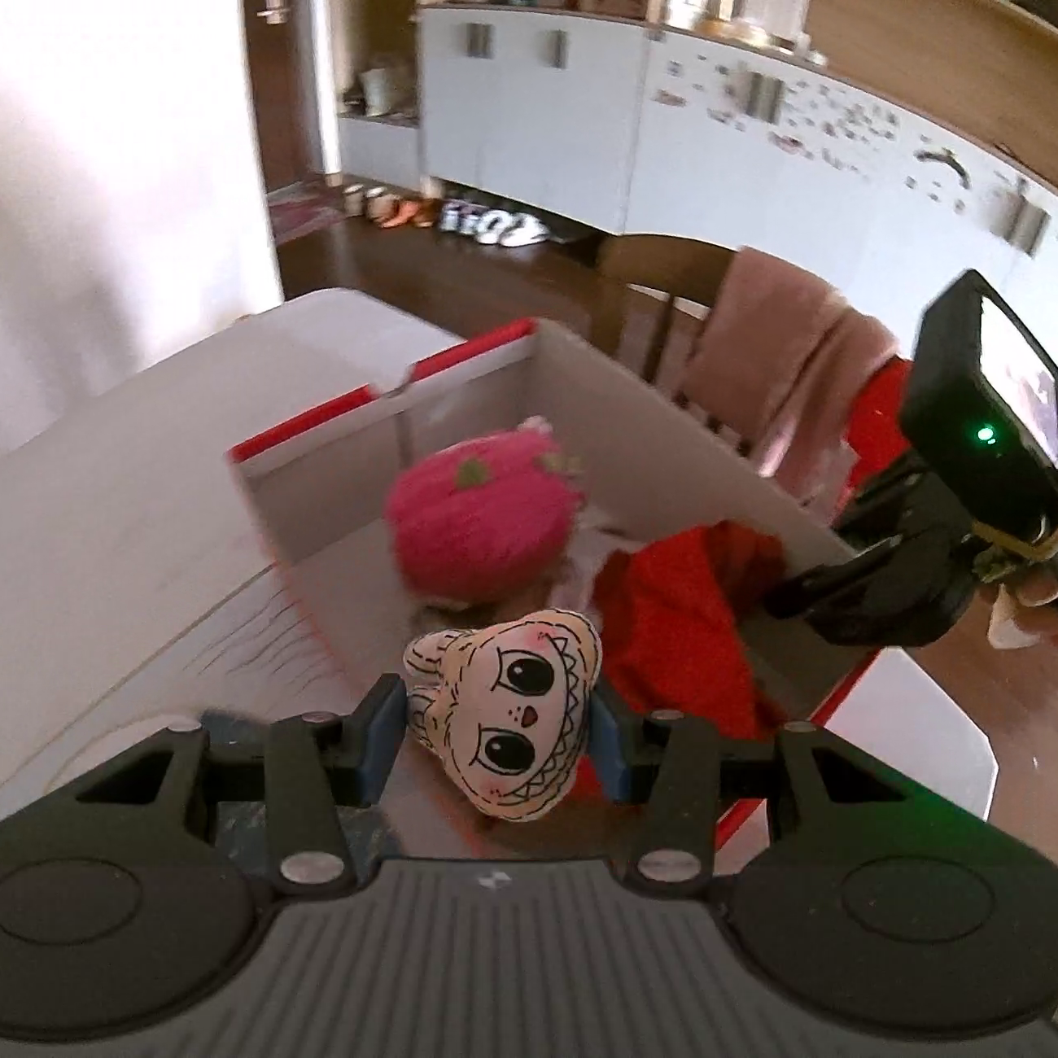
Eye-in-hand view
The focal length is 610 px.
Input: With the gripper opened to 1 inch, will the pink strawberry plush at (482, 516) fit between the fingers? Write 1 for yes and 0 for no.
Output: 0
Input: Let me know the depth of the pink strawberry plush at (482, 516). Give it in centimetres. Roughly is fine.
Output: The distance between the lens and the pink strawberry plush at (482, 516) is 26 centimetres.
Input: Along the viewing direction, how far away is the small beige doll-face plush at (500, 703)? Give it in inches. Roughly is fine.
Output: Looking through the camera, the small beige doll-face plush at (500, 703) is about 5 inches away.
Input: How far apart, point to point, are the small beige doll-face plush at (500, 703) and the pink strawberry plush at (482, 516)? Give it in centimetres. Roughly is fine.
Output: Taking depth into account, the small beige doll-face plush at (500, 703) and the pink strawberry plush at (482, 516) are 14 centimetres apart.
